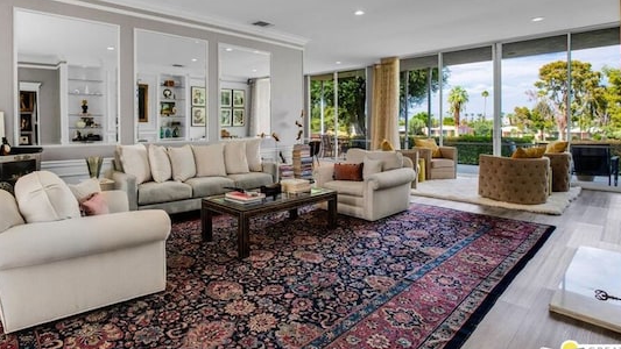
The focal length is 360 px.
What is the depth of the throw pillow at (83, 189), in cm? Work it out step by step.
Edges: (73, 194), (100, 186)
Physical size ≈ 20.9 cm
Size in pixels = √((100 − 73)² + (194 − 186)²) = 28 px
Depth = focal length × physical size / size in pixels = 360 × 20.9 / 28 = 268.7 cm
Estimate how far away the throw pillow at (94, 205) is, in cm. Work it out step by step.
Edges: (80, 204), (107, 204)
Physical size ≈ 18.3 cm
Size in pixels = 107 − 80 = 27 px
Depth = focal length × physical size / size in pixels = 360 × 18.3 / 27 = 244.0 cm
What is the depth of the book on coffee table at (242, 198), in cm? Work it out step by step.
Edges: (224, 196), (265, 197)
Physical size ≈ 39.6 cm
Size in pixels = √((265 − 224)² + (197 − 196)²) = 41 px
Depth = focal length × physical size / size in pixels = 360 × 39.6 / 41 = 347.7 cm
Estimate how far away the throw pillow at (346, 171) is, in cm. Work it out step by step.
Edges: (333, 171), (362, 172)
Physical size ≈ 38.1 cm
Size in pixels = √((362 − 333)² + (172 − 171)²) = 29 px
Depth = focal length × physical size / size in pixels = 360 × 38.1 / 29 = 473.0 cm
